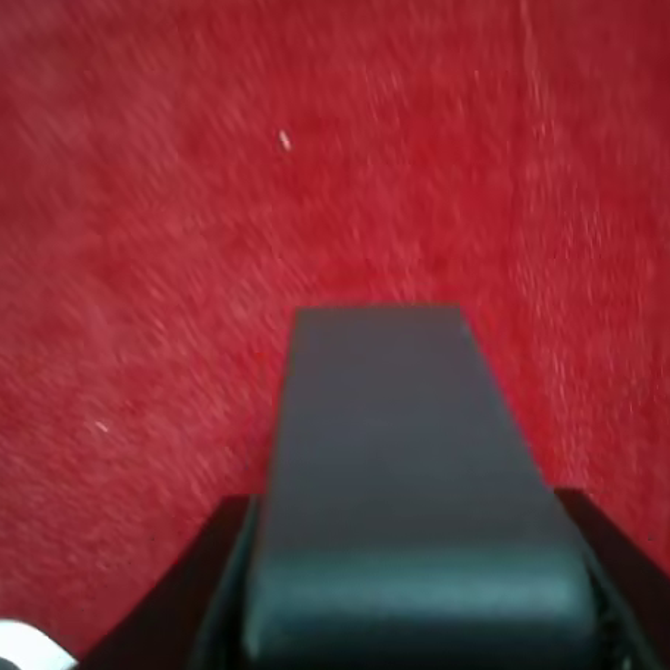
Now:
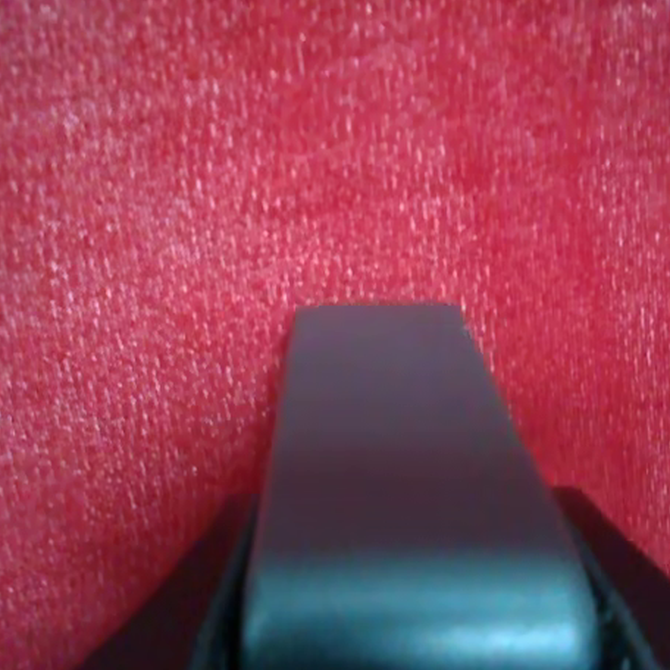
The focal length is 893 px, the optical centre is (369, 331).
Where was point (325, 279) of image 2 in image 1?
hidden
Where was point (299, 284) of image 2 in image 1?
hidden
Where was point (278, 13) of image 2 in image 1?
[310, 160]
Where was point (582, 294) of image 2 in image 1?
[513, 346]
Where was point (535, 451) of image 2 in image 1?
hidden
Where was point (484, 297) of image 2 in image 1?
hidden
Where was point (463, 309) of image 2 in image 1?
hidden
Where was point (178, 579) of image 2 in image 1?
on the gripper
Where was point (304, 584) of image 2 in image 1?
moved
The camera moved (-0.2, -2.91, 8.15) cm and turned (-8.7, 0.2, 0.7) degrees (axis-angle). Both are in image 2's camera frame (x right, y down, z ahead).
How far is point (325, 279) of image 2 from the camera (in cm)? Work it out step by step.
In image 1: hidden, so can't triangulate
Depth ≈ 18.1 cm
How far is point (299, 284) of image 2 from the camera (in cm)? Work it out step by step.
In image 1: hidden, so can't triangulate
Depth ≈ 18.0 cm
